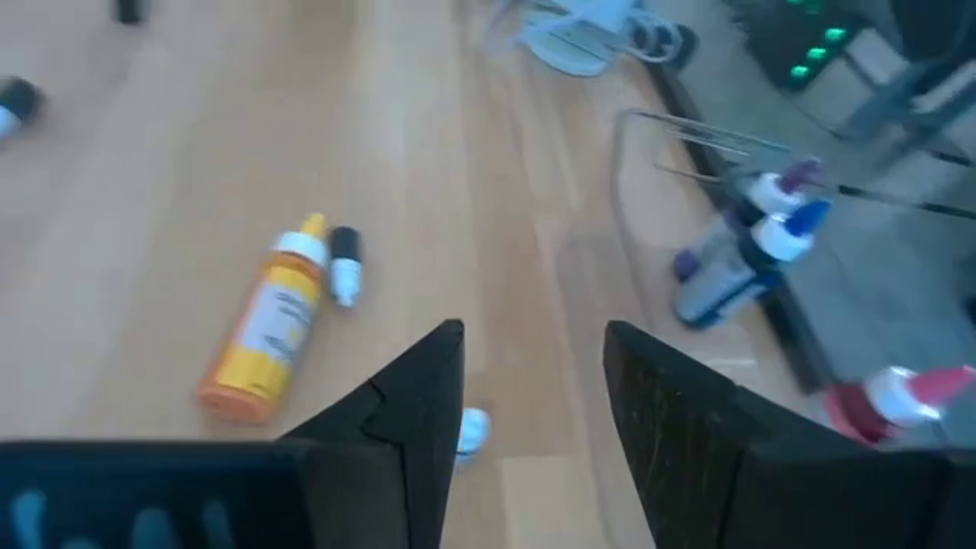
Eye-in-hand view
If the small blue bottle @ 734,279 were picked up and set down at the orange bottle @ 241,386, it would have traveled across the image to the left.
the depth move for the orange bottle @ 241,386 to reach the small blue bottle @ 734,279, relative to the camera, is farther
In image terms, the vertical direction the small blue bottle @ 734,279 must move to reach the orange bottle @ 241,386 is down.
